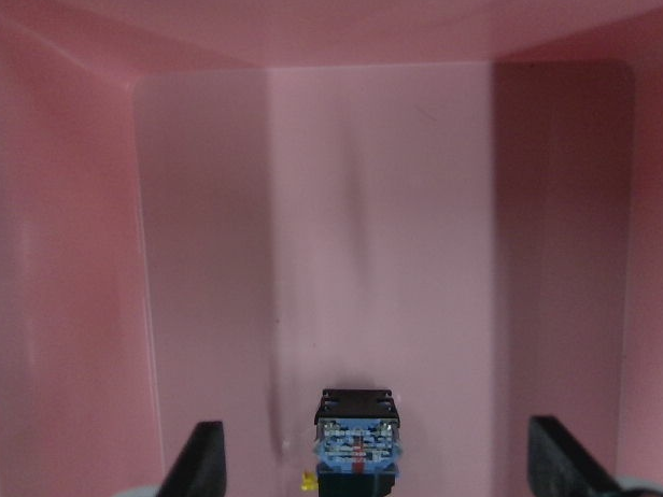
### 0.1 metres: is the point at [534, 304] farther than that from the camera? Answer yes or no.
Yes

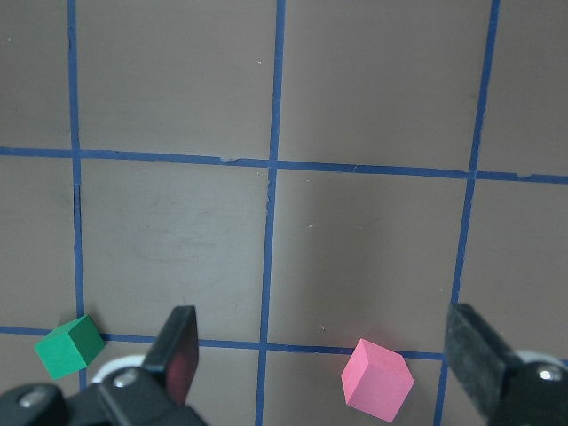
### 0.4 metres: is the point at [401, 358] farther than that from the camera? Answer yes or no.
Yes

